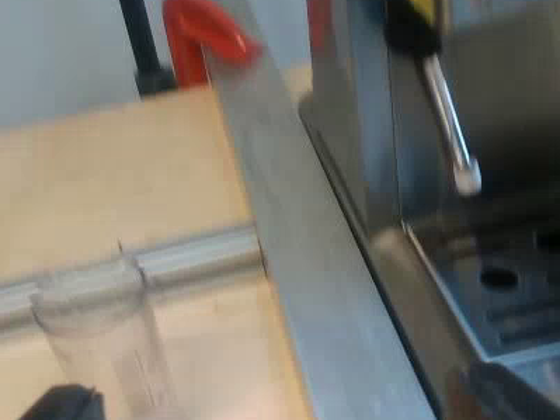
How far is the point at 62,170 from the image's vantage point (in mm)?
663

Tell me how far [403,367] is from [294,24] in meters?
0.841

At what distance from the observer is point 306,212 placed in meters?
0.498

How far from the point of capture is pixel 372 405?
1.241ft

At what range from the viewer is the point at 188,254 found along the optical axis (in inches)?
20.83

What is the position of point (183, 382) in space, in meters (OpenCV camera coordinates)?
(-0.054, 0.097, 0.472)

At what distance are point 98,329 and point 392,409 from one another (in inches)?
5.24

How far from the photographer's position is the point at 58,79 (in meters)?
1.136

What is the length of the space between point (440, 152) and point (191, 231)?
19.4 centimetres

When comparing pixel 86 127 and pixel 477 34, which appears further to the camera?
pixel 86 127

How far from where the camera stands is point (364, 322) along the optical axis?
1.377ft

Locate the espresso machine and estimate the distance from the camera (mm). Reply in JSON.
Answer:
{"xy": [542, 114], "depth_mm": 461}

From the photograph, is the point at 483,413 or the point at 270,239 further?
the point at 270,239

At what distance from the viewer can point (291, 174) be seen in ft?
1.749

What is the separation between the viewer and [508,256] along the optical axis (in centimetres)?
43.9

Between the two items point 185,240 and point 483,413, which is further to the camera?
point 185,240

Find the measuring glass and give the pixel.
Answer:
[115, 353]

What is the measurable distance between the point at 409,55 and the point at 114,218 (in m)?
0.267

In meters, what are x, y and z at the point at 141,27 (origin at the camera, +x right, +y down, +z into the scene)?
(-0.142, -0.186, 0.874)
